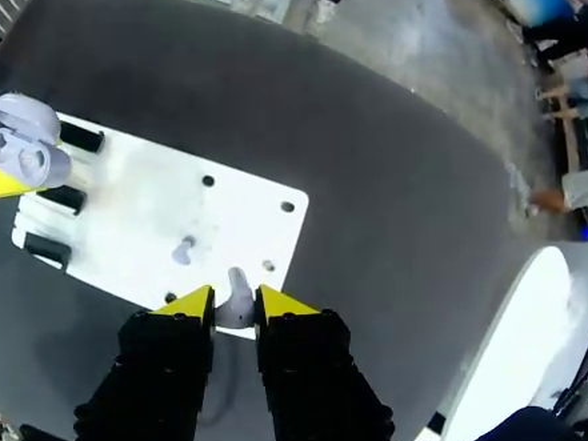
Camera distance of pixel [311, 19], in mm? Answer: 1015mm.
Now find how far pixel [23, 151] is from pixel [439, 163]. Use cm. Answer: 40.4cm.
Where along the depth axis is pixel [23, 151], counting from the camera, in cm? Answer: 8.8cm.
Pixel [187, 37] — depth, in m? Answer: 0.245m.
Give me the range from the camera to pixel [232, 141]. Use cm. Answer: 26.3cm.
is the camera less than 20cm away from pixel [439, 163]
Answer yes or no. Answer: No.
